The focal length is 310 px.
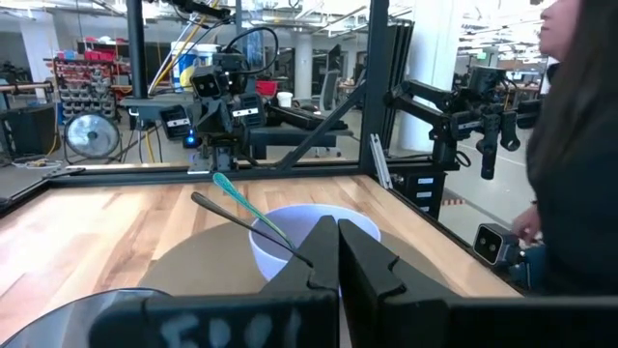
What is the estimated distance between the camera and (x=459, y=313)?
36 millimetres

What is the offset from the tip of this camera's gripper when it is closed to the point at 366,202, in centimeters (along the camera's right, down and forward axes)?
(10.2, 3.4, 53.1)

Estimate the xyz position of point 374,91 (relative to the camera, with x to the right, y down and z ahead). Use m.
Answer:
(0.159, -0.218, 0.799)

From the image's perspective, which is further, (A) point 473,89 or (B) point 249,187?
(A) point 473,89

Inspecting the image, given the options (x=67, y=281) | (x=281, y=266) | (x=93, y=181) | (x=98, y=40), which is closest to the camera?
(x=281, y=266)

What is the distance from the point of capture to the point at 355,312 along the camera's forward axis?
0.079 m

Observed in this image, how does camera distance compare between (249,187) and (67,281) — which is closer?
(67,281)

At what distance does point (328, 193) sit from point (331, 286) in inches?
24.20

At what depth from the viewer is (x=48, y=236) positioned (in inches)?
19.17

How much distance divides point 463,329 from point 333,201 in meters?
0.602

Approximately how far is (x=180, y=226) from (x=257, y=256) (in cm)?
24.7

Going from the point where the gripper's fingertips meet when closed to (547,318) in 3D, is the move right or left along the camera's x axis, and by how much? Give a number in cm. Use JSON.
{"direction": "right", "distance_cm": 1.8}

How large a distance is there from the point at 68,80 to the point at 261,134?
408.3 centimetres

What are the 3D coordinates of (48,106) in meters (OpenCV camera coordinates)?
(-3.253, -0.863, 3.824)

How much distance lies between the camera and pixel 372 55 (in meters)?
0.772

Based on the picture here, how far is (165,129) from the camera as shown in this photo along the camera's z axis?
1.951 feet

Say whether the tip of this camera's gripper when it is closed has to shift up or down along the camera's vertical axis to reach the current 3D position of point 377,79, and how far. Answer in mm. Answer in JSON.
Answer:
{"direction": "up", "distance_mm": 265}

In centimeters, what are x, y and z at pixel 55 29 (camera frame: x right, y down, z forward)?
(-310.6, -178.2, 375.0)

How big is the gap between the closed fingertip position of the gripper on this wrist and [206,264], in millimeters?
370

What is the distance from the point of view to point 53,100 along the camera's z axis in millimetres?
3949

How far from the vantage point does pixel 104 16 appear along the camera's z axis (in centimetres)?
383.3

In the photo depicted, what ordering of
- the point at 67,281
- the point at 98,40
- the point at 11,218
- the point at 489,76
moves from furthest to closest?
the point at 98,40, the point at 489,76, the point at 11,218, the point at 67,281

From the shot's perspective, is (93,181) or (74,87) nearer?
(93,181)

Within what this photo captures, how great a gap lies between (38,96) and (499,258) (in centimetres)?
524.6

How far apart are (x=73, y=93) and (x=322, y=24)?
10.563ft

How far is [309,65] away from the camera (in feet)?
13.327

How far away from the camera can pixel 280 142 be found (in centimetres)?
107.8
